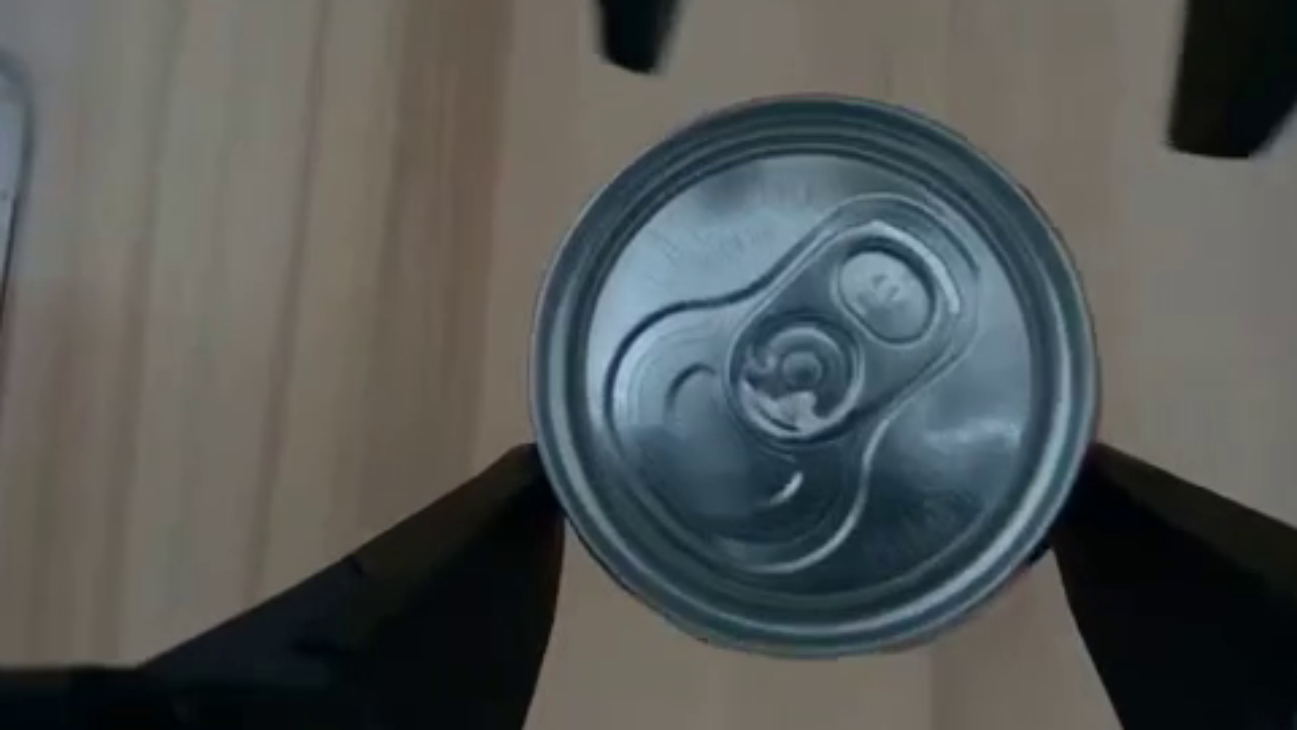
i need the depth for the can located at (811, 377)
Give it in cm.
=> Roughly 8.8 cm.
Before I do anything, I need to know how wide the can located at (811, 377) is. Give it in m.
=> 0.057 m, roughly.
